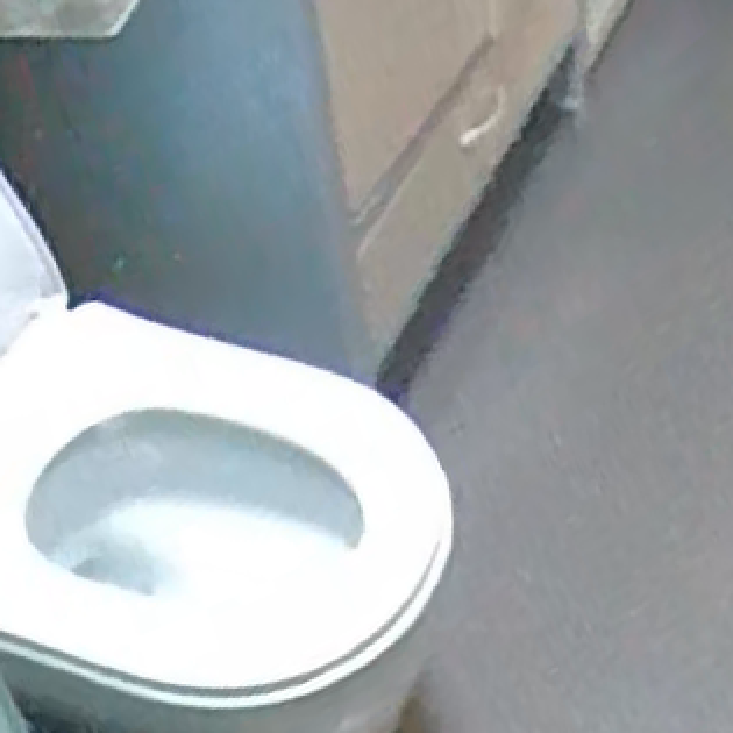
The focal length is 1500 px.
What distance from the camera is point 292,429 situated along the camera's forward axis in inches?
54.86

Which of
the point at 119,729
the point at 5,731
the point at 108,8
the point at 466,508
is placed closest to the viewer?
the point at 5,731

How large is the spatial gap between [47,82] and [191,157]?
0.21 metres

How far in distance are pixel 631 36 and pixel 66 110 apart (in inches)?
54.48

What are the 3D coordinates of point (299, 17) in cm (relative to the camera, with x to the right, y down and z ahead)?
(-6.5, -33.5, 142.8)

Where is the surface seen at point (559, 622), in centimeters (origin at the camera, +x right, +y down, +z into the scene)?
(19.8, 26.4, 156.8)

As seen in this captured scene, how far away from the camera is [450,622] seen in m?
1.52

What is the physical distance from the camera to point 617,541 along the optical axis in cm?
166.3

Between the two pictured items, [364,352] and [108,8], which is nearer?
[108,8]

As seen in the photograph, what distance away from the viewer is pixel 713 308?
6.795ft

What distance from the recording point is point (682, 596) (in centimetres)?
161.7

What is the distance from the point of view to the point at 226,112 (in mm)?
1465

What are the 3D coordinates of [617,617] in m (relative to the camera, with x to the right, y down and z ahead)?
(0.261, 0.262, 1.587)

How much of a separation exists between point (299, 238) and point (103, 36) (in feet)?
1.21

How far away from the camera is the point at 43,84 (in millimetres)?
1307

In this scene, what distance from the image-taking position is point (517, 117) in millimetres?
1972

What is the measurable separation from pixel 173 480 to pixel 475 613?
36.5 centimetres

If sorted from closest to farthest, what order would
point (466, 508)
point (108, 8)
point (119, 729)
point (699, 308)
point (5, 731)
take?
point (5, 731) < point (119, 729) < point (108, 8) < point (466, 508) < point (699, 308)

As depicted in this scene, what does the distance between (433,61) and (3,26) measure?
1.907ft

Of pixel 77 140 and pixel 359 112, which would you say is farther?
pixel 359 112

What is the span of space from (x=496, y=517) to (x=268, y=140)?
488mm

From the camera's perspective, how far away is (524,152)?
2137 mm

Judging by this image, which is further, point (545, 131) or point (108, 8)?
point (545, 131)
